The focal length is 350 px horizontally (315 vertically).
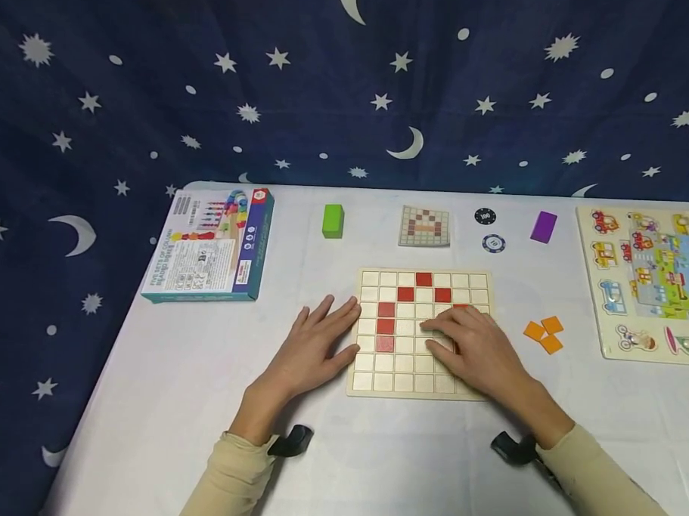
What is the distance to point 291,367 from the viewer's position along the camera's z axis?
1.523 feet

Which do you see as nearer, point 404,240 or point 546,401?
point 546,401

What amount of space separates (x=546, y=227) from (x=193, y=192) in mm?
638

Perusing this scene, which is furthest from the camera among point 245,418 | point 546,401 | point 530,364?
point 530,364

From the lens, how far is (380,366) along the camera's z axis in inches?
20.30

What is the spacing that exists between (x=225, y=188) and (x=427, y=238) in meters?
0.386

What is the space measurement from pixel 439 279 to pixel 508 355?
18.4 cm

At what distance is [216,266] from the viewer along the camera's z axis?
60.2 cm

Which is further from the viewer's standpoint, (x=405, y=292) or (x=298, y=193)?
(x=298, y=193)

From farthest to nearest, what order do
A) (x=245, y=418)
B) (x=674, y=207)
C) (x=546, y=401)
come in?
(x=674, y=207), (x=245, y=418), (x=546, y=401)

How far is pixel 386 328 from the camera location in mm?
541

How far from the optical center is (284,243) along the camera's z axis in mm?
647

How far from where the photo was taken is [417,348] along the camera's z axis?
0.521 m

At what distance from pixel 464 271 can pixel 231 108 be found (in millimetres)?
450

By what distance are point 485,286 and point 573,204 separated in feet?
0.832

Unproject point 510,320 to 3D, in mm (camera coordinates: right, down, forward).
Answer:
(258, 108, 520)

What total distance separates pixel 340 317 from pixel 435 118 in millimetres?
360

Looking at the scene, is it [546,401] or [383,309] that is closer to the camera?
[546,401]

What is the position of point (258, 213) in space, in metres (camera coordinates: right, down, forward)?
(-0.149, -0.086, 0.645)

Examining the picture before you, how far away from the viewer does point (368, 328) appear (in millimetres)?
546

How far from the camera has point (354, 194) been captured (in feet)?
2.228

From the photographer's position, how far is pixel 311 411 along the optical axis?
0.507 meters

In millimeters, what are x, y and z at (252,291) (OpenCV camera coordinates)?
(-145, 60, 590)
